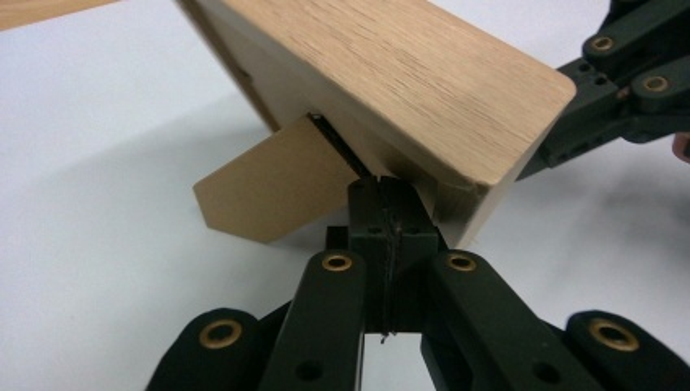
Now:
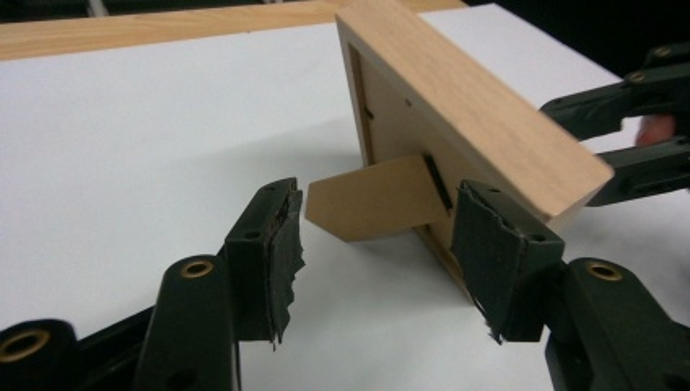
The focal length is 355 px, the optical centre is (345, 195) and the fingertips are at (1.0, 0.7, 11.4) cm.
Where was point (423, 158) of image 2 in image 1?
[313, 122]
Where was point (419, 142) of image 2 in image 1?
[304, 100]
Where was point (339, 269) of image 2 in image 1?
[258, 279]
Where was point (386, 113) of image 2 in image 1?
[259, 69]
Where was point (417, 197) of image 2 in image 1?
[323, 174]
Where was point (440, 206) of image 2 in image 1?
[354, 178]
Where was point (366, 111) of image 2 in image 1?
[241, 72]
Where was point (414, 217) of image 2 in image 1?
[329, 200]
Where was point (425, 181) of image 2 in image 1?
[325, 151]
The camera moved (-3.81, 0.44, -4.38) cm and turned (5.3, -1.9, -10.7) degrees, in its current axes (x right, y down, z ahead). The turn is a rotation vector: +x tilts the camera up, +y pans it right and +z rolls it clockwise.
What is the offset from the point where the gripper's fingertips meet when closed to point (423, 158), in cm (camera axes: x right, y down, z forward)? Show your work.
Same point in image 1: (313, 122)
Lens distortion: small
Without the rotation = (313, 122) rotated by (-5.3, 1.9, 10.7) degrees = (336, 152)
Shift in x = 336 - 423 = -87 px
Pixels from centre = 336 - 345 = -9 px
Depth = (focal length * move right - pixels from centre * move ahead) / shift = (355 * (-3.81) - (-9) * (-4.38)) / (-87) = (-1352.55 - 39.42) / (-87) = -1391.97 / (-87) = 16.0 cm
Right of the camera = (x - centre x) * depth / focal length = (423 - 345) * 16.0 / 355 = 3.5 cm
Down from the camera = (y - centre y) * depth / focal length = (158 - 195) * 16.0 / 355 = -1.7 cm
From the fingertips = (right, down, depth) - fingertips = (3.5, -1.7, 16.0) - (1.0, 0.7, 11.4) = (2.5, -2.4, 4.6) cm
If I closed now, would that point be between the fingertips? no
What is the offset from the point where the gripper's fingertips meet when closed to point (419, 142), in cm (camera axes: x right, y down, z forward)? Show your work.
Same point in image 1: (304, 100)
Lens distortion: small
Without the rotation = (304, 100) rotated by (-5.3, 1.9, 10.7) degrees = (331, 130)
Shift in x = 331 - 419 = -88 px
Pixels from centre = 331 - 345 = -14 px
Depth = (focal length * move right - pixels from centre * move ahead) / shift = (355 * (-3.81) - (-14) * (-4.38)) / (-88) = (-1352.55 - 61.32) / (-88) = -1413.87 / (-88) = 16.1 cm
Right of the camera = (x - centre x) * depth / focal length = (419 - 345) * 16.1 / 355 = 3.4 cm
Down from the camera = (y - centre y) * depth / focal length = (142 - 195) * 16.1 / 355 = -2.4 cm
From the fingertips = (right, down, depth) - fingertips = (3.4, -2.4, 16.1) - (1.0, 0.7, 11.4) = (2.4, -3.1, 4.7) cm
If I closed now, would that point be between the fingertips? no
